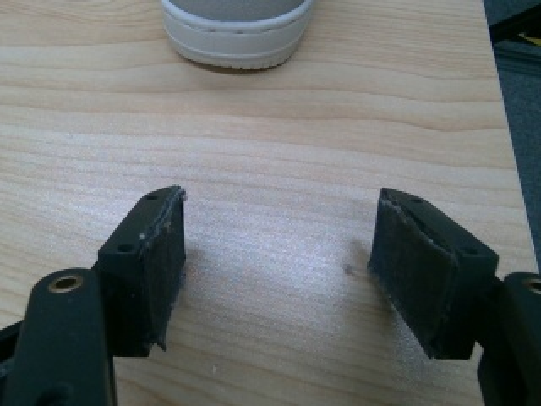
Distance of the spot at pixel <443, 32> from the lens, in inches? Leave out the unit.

6.5

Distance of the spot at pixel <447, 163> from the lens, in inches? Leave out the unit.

5.1

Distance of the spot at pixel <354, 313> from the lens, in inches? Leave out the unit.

4.0

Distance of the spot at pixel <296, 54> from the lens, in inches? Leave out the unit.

6.0

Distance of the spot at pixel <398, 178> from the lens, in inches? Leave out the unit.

4.9

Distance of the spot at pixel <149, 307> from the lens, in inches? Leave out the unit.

2.6

